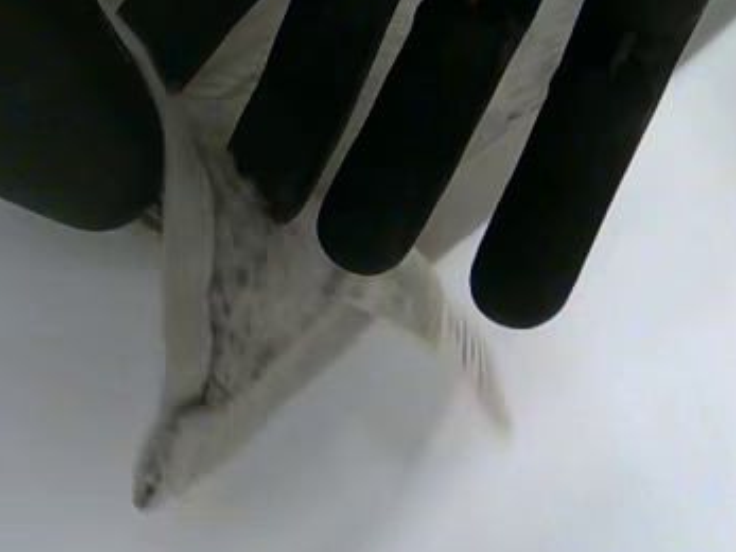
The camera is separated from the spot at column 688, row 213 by 28.7 cm.
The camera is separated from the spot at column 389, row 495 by 20.5 cm.
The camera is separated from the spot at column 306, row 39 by 13.2 cm.
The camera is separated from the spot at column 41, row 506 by 16.7 cm.
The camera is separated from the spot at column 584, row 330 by 25.0 cm.
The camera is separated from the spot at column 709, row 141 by 30.3 cm.
